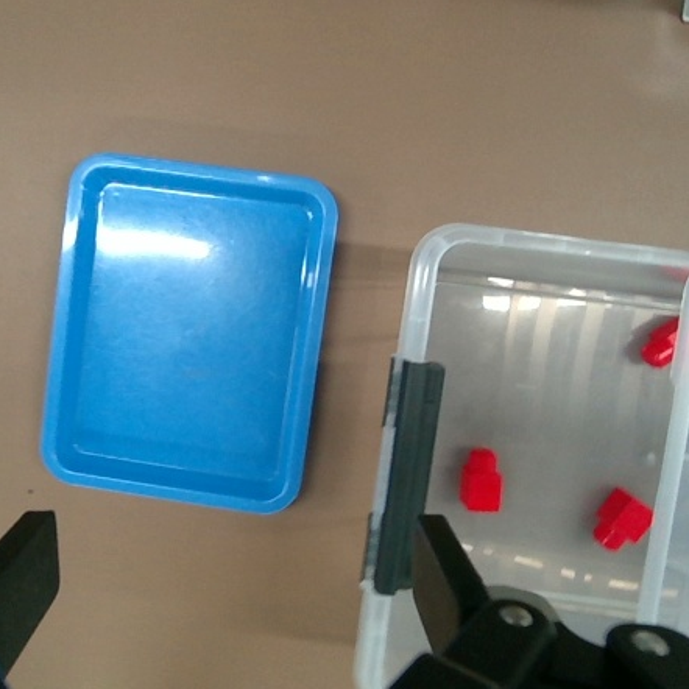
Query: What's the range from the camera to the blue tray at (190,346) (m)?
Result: 0.620 m.
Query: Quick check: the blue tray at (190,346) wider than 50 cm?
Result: No.
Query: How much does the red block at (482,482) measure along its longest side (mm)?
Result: 61 mm.
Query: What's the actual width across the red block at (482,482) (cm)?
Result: 3.9 cm.
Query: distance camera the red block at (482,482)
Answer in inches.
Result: 22.7 in.
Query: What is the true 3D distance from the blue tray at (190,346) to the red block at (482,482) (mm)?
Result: 316 mm.
